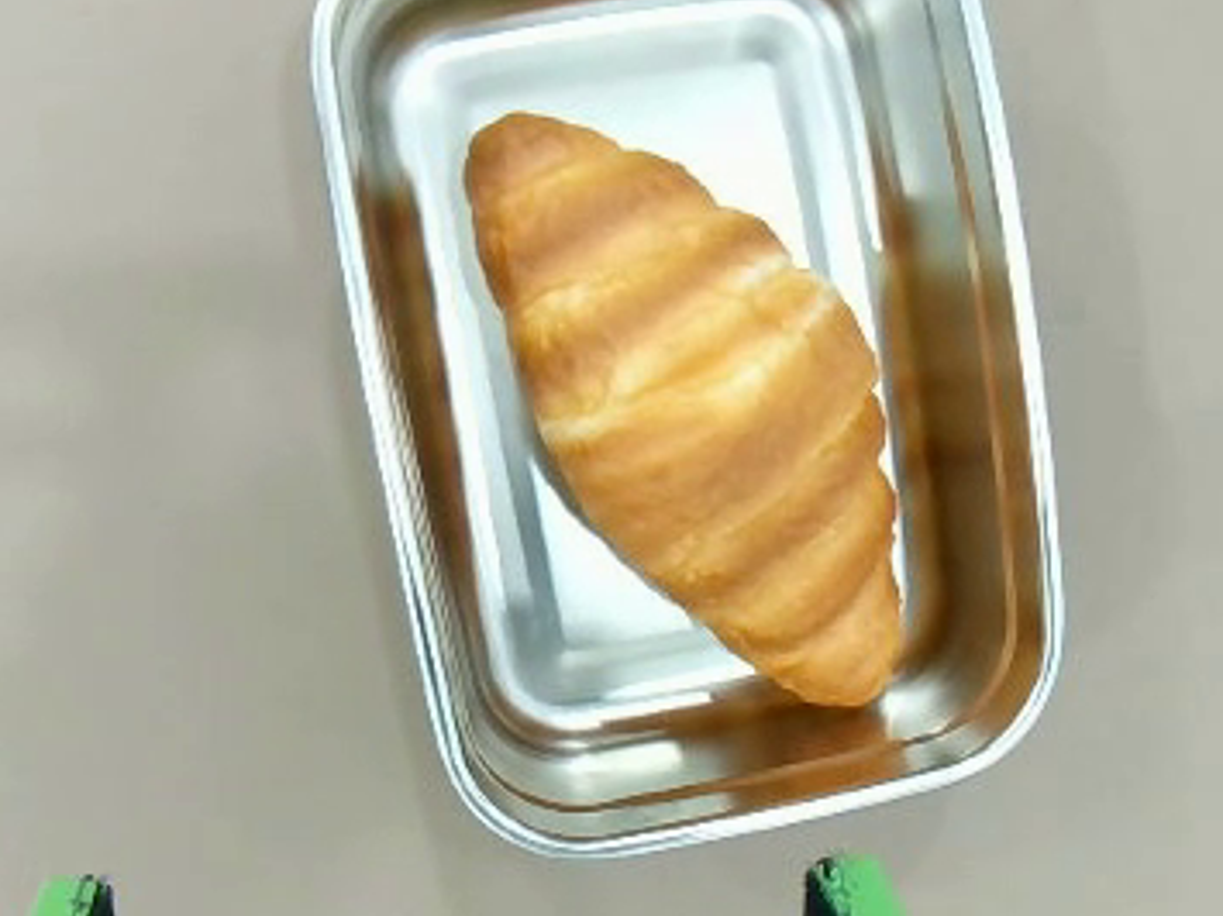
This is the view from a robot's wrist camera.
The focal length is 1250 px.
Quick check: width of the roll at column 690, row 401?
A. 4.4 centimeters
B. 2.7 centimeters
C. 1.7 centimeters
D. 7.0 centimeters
D.
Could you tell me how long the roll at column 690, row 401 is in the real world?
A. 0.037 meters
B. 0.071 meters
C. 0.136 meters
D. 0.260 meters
C.
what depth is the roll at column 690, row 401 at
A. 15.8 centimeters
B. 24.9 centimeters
B.
